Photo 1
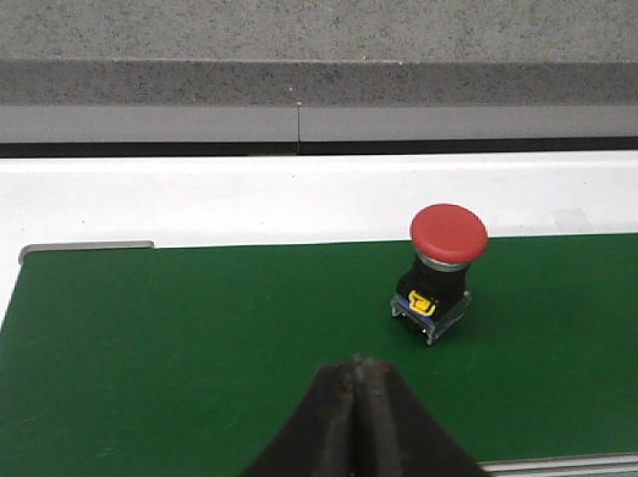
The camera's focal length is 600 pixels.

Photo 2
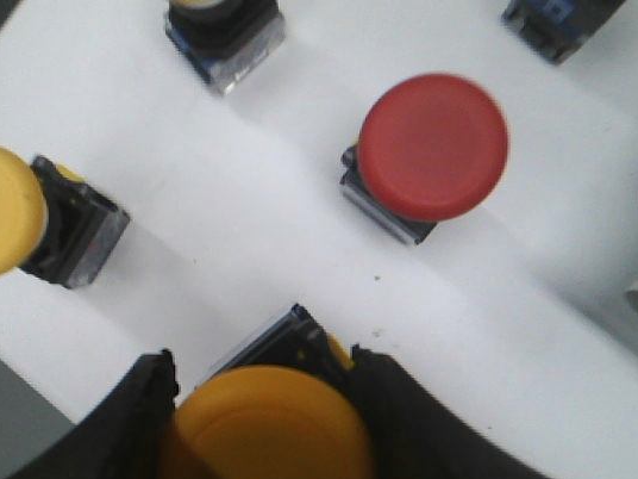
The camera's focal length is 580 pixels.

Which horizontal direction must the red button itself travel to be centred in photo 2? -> left
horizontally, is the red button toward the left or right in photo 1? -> right
